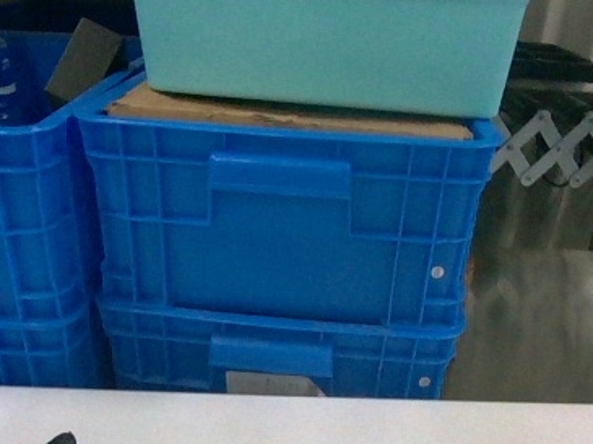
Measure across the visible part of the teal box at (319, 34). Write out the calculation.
True size: about 29.7 cm
Endpoints: (138, 23), (516, 46)
Apparent size = sqrt((516 - 138)^2 + (46 - 23)^2) = 379 px
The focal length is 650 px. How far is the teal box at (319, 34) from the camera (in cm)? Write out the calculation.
Depth = focal length * true size / apparent size = 650 * 29.7 / 379 = 50.9 cm
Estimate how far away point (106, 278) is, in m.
0.54
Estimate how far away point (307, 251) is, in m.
0.51
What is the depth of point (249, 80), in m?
0.53
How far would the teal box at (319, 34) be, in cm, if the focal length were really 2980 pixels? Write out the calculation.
Depth = focal length * true size / apparent size = 2980 * 29.7 / 379 = 233.5 cm
